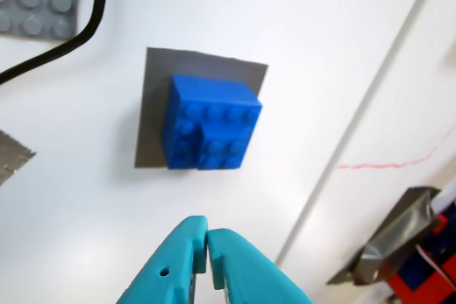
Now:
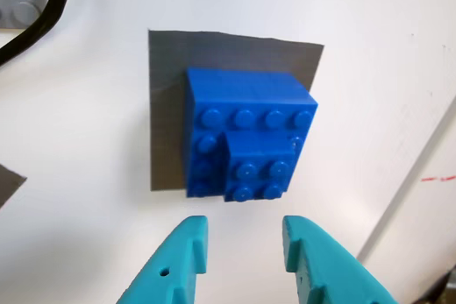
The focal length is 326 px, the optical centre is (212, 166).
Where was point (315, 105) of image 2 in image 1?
[261, 106]
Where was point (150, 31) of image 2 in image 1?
[148, 48]
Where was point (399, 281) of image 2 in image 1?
[325, 253]
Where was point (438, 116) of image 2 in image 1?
[348, 120]
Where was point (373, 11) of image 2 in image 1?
[302, 43]
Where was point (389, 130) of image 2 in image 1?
[315, 129]
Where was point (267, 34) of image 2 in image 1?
[230, 55]
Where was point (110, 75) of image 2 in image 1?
[115, 77]
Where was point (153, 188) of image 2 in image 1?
[136, 165]
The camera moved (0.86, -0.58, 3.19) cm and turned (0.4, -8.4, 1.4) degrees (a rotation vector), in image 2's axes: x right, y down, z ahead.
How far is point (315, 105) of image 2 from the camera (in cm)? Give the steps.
Same point in image 1: (261, 106)
Lens distortion: small
Corrected for the turn = (261, 106) rotated by (-0.4, 8.4, -1.4) degrees = (310, 105)
Shift in x = 310 - 315 = -5 px, too small to triangulate
Depth ≈ 7.7 cm
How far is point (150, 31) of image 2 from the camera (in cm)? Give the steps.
Same point in image 1: (148, 48)
Lens distortion: small
Corrected for the turn = (148, 48) rotated by (-0.4, 8.4, -1.4) degrees = (194, 54)
Shift in x = 194 - 150 = 44 px
Pixels from centre = 194 - 212 = -18 px
Depth = (focal length * move right - pixels from centre * move ahead) / shift = (326 * 0.86 - (-18) * 3.19) / 44 = (280.36 - (-57.42)) / 44 = 337.78 / 44 = 7.7 cm
